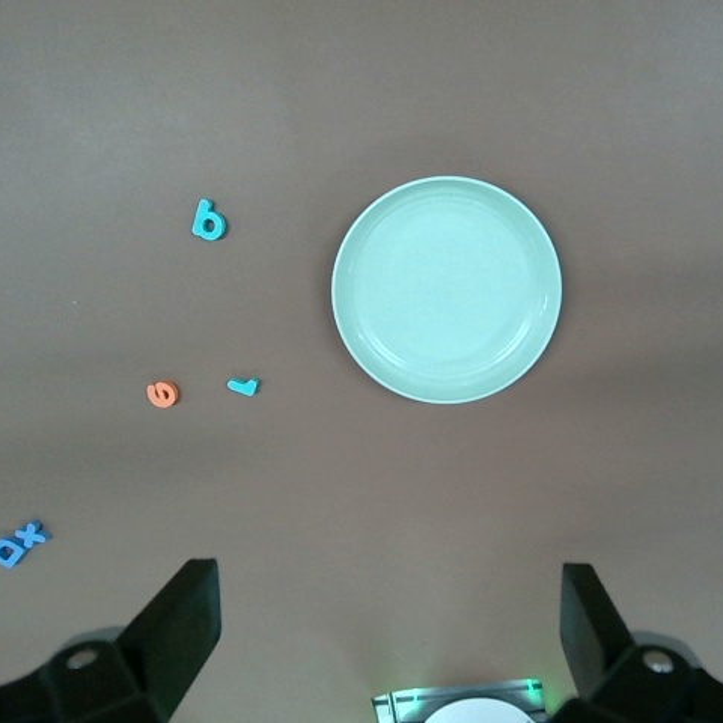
measured fingertip distance to the pale mint-green plate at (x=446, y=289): 38.3 cm
